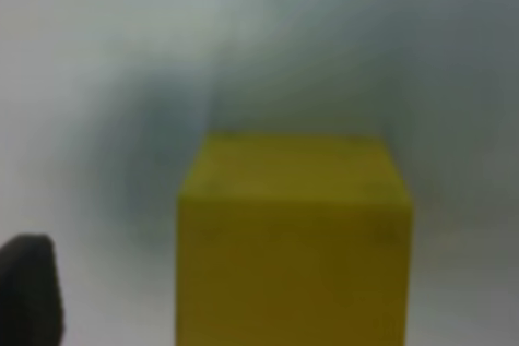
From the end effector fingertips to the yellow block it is 11 mm.
